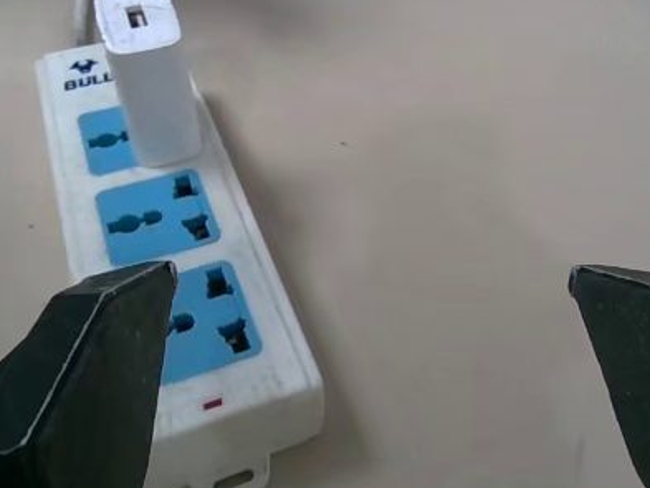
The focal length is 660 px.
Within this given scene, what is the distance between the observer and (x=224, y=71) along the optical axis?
11.67 inches

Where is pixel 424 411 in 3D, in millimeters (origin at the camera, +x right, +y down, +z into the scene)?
(29, 48, 193)

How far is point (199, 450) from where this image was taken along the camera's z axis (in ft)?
0.538

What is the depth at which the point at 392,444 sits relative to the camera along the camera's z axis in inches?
7.36

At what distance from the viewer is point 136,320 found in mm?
85

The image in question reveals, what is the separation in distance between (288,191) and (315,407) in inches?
3.91

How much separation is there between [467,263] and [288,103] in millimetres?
109

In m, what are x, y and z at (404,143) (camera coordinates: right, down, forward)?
(0.033, -0.042, 0.269)

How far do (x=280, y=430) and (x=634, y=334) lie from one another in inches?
4.26

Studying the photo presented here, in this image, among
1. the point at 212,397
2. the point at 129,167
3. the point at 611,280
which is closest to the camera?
the point at 611,280

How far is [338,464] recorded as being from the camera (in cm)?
18.3

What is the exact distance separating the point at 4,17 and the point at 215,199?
202mm

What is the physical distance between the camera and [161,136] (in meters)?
0.207

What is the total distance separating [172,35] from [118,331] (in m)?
0.134

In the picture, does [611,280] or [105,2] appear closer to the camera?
[611,280]

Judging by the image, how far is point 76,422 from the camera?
65 millimetres

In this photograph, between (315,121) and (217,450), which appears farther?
(315,121)

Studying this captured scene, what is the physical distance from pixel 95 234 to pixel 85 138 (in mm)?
44

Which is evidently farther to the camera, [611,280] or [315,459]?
[315,459]

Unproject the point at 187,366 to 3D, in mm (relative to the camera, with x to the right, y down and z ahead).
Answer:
(-35, 31, 168)

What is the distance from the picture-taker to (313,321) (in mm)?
213

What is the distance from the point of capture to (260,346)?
0.569 feet

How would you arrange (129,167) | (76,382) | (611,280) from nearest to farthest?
(76,382)
(611,280)
(129,167)
